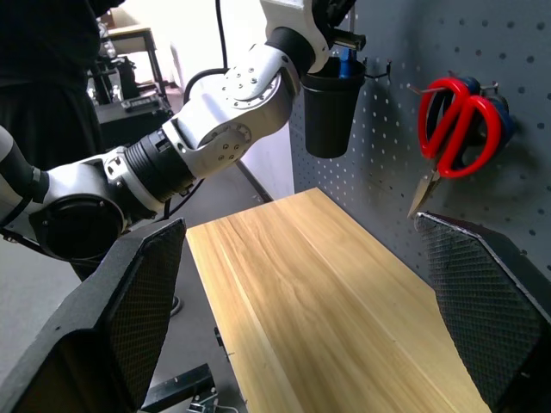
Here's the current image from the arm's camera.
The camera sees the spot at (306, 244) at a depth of 59 cm.
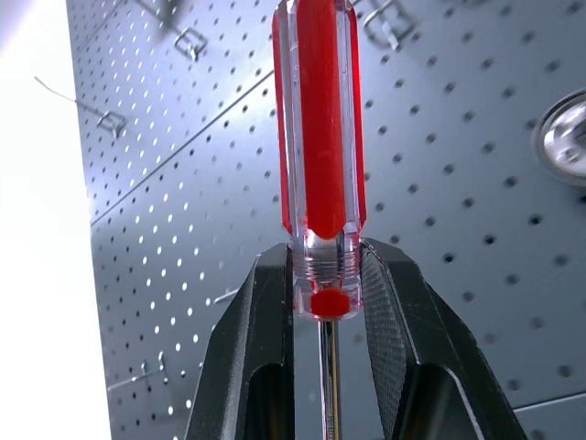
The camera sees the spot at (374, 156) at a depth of 26 cm.
